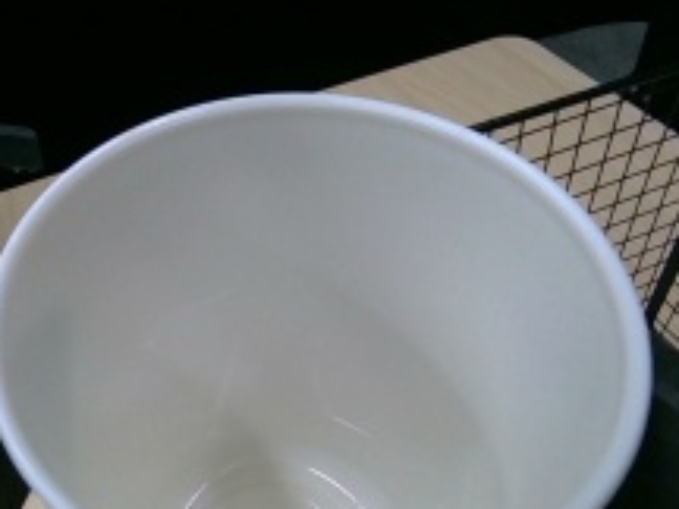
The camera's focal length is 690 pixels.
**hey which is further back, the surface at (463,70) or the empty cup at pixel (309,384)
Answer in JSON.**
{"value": "surface at (463,70)"}

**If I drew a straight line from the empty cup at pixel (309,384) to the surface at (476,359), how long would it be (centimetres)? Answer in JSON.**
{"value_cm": 3.7}

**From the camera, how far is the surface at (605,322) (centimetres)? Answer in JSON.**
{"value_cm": 7.8}

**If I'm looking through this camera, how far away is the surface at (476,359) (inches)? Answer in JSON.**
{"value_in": 3.9}

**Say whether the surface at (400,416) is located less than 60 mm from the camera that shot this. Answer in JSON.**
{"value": false}

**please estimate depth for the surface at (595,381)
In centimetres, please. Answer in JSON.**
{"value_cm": 7.8}

